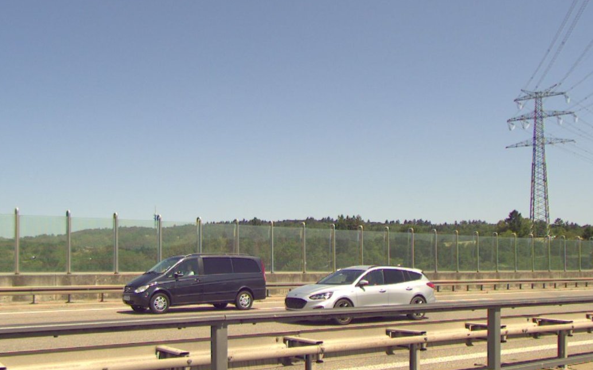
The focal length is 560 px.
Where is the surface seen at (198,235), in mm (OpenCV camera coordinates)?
(-4610, 2239, 25999)

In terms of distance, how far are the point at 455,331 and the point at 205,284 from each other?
13.7 meters

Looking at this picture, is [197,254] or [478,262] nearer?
[197,254]

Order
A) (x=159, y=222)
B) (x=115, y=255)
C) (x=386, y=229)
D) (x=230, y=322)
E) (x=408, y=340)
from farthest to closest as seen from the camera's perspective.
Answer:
(x=386, y=229)
(x=159, y=222)
(x=115, y=255)
(x=230, y=322)
(x=408, y=340)

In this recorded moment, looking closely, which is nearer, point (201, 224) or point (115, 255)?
point (115, 255)

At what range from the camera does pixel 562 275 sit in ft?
135

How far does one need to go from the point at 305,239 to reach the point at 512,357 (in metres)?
21.8

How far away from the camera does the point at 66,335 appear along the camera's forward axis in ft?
34.5

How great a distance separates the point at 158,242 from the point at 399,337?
67.3ft

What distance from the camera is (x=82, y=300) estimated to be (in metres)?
20.3

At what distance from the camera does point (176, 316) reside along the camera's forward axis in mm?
14593

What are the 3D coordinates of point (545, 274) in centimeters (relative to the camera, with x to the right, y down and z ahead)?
(1672, 589, 3978)

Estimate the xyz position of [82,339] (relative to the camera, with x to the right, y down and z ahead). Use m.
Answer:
(-3.98, 2.76, 9.99)

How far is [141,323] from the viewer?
42.1ft

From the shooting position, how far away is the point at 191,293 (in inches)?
719

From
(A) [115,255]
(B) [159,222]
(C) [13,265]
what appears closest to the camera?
(C) [13,265]

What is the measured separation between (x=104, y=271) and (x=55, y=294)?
2180 mm

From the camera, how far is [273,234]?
2809 centimetres

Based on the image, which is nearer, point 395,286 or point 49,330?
point 49,330

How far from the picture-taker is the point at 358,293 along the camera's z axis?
15614 millimetres

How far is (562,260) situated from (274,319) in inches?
1406

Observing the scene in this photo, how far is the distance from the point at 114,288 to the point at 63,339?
13.7 metres

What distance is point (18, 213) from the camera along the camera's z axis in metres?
21.1
